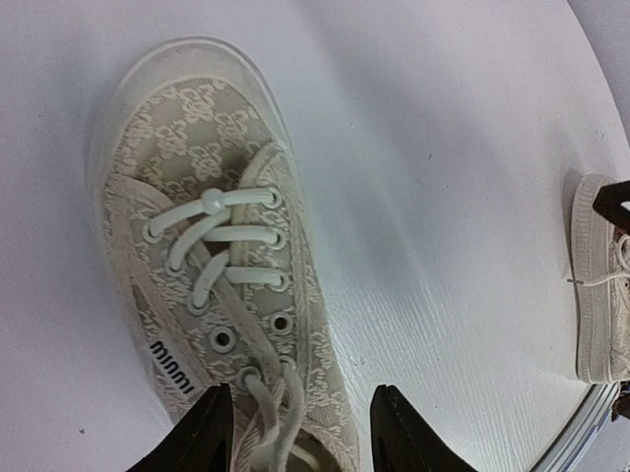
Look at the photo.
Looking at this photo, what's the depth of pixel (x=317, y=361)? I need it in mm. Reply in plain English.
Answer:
From the viewpoint of this photo, pixel (x=317, y=361) is 124 millimeters away.
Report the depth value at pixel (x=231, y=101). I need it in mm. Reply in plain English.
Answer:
Pixel (x=231, y=101) appears at a camera distance of 136 millimeters.
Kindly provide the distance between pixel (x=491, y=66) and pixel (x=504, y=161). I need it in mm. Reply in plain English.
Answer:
The Euclidean distance from pixel (x=491, y=66) to pixel (x=504, y=161) measures 93 millimeters.
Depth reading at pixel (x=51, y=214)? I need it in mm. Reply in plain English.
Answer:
Judging by eye, pixel (x=51, y=214) is 141 millimeters from the camera.
